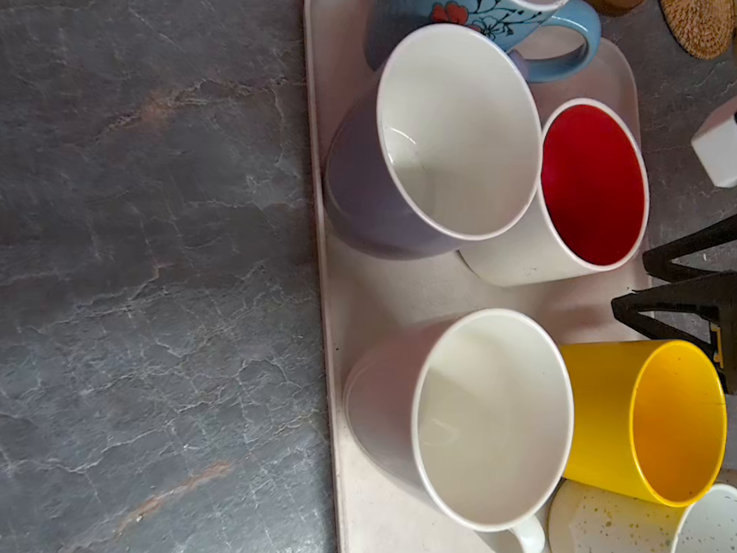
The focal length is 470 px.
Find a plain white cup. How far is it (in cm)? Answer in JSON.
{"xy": [484, 445], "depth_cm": 23.9}
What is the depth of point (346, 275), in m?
0.270
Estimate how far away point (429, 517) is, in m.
0.287
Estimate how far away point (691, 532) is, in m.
0.309
